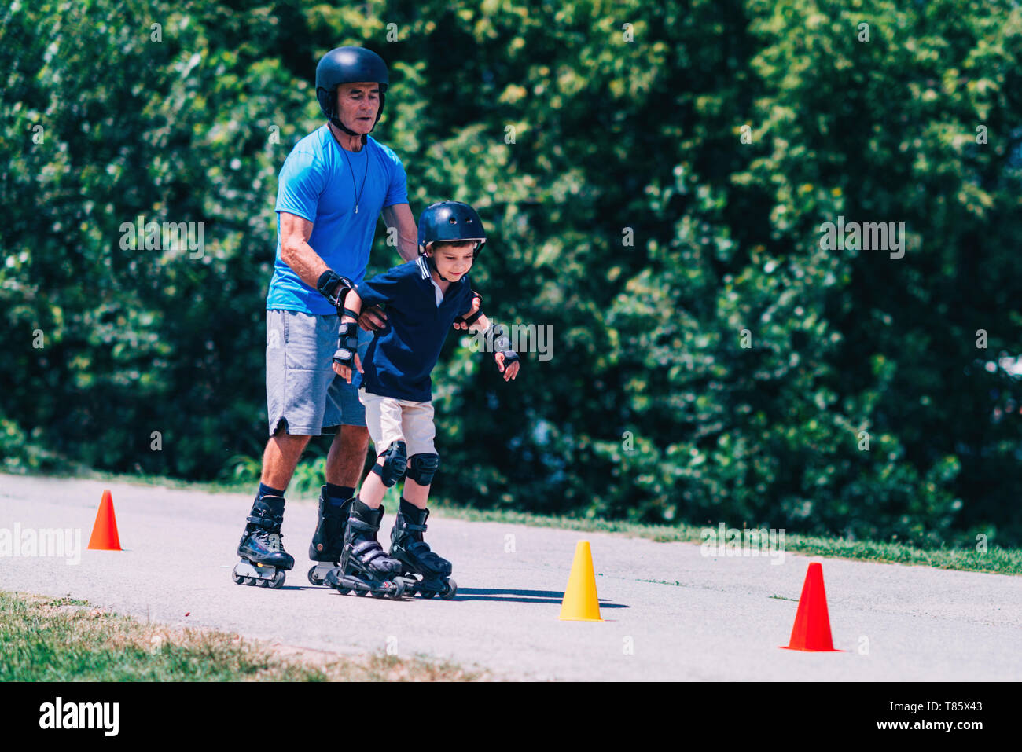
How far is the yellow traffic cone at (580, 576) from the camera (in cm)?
1166.4
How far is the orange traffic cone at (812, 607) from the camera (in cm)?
1062.5
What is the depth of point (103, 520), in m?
15.91
